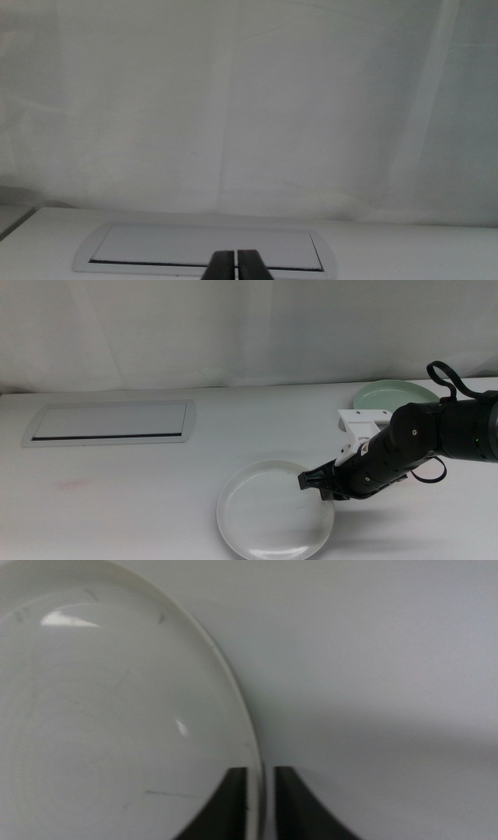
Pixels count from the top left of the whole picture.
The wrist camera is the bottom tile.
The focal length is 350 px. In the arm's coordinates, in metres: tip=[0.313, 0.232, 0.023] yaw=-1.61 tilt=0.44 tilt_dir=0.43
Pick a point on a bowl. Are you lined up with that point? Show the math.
Bowl: at (110, 716)
Where the gripper would land: (270, 790)
Error right in the image ≈ -0.066 m
Error up in the image ≈ 0.027 m
Image right, in the arm's axes = (cos(yaw), sin(yaw)) = (cos(-1.61), sin(-1.61)) = (-0.039, -0.999)
Image up, in the arm's axes = (-sin(yaw), cos(yaw)) = (0.999, -0.039)
Move = error right × image right + error up × image up = -0.066 × (-0.039, -0.999) + 0.027 × (0.999, -0.039) = (0.030, 0.065) m
Target = tip + move = (0.313, 0.232) + (0.030, 0.065) = (0.343, 0.297) m
Length of the move = √(0.030² + 0.065²) = 0.072 m
Lined up (within 0.02 m)? 0.072 ≥ 0.02, so no
